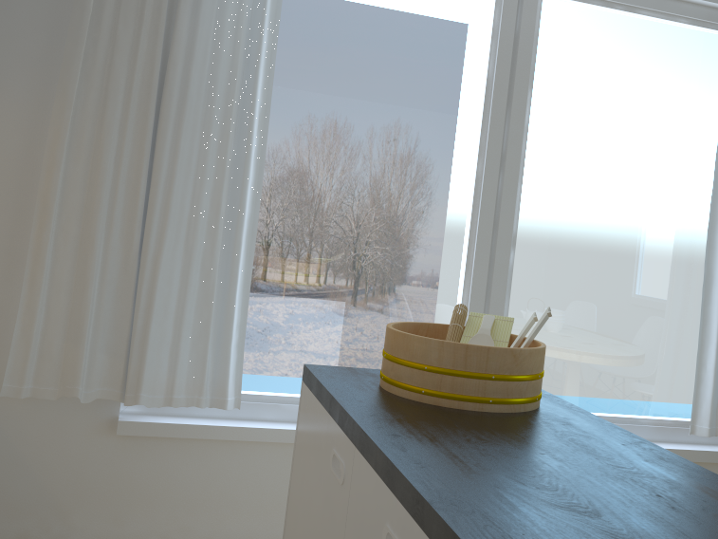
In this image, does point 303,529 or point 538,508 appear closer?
point 538,508

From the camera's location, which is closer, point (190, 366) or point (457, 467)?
point (457, 467)

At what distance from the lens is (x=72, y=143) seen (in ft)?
9.54

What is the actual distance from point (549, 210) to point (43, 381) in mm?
2040

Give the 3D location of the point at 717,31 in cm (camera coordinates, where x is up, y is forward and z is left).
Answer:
(106, 362, -161)

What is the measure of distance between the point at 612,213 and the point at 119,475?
7.22 feet

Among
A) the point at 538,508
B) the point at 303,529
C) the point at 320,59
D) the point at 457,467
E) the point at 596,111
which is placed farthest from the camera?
the point at 596,111

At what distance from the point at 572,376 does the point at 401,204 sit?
3.42 ft

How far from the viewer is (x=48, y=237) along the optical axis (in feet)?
9.49

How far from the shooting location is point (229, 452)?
3.17m

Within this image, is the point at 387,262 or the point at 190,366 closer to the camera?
the point at 190,366

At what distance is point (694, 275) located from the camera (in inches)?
145

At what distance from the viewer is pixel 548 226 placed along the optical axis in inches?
138

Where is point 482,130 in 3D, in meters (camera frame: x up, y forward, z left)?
(0.57, 3.38, -0.50)

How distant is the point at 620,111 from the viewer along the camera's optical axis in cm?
354

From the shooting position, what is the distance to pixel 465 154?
339cm

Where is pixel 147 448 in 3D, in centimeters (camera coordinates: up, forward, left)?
(-63, 310, 75)

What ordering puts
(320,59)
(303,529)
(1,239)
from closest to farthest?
1. (303,529)
2. (1,239)
3. (320,59)

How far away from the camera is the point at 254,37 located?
119 inches

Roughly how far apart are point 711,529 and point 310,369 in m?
1.10

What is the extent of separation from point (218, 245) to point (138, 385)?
1.78 ft

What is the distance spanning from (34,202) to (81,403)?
72 centimetres

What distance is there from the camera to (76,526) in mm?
3070
